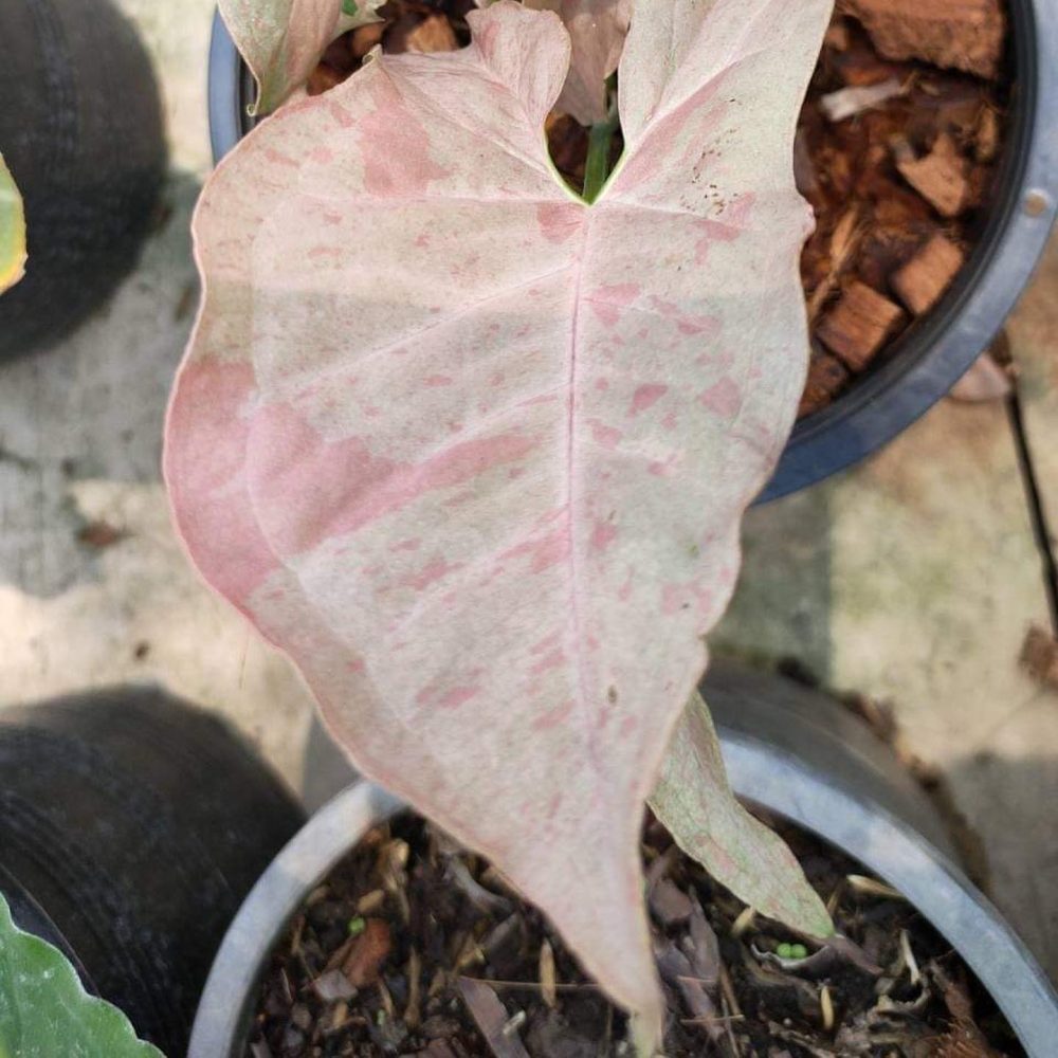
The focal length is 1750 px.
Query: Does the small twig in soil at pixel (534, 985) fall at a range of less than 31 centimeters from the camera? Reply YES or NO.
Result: NO
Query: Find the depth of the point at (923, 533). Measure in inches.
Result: Its depth is about 22.9 inches.
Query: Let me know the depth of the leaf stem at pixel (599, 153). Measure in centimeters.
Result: It's 44.4 centimeters away.
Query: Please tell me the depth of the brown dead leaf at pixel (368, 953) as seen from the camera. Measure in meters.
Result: The camera is 0.491 meters from the brown dead leaf at pixel (368, 953).
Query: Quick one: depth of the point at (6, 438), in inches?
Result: The depth is 25.7 inches.
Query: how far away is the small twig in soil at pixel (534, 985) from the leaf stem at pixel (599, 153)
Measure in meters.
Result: Best guess: 0.226 meters.
